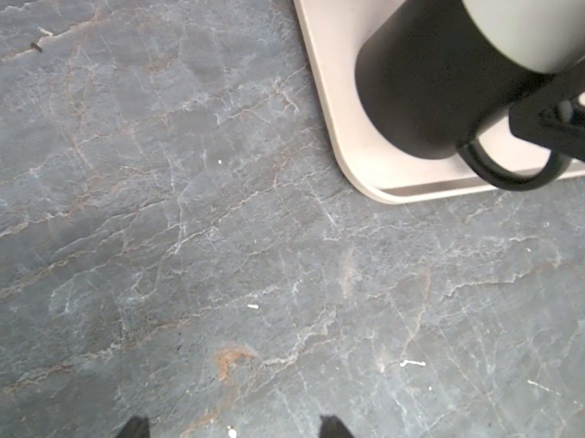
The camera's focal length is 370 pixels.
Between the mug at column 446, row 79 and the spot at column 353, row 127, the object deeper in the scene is the spot at column 353, row 127.
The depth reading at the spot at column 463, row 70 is 19.0 cm.
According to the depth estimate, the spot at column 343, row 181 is 21.8 cm from the camera.
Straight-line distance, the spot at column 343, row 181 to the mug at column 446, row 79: 6.8 cm.
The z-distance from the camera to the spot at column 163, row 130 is 18.2 cm.
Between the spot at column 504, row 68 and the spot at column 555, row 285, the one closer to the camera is the spot at column 504, row 68.
